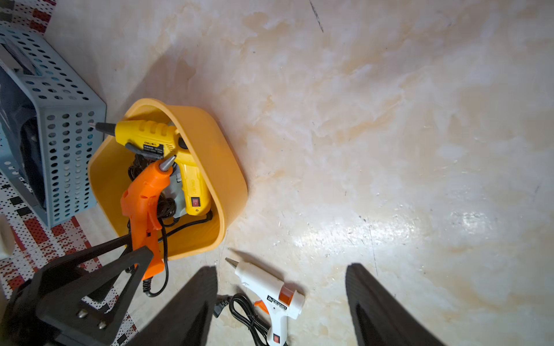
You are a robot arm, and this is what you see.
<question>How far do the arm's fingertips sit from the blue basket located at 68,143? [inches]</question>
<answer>16.3 inches</answer>
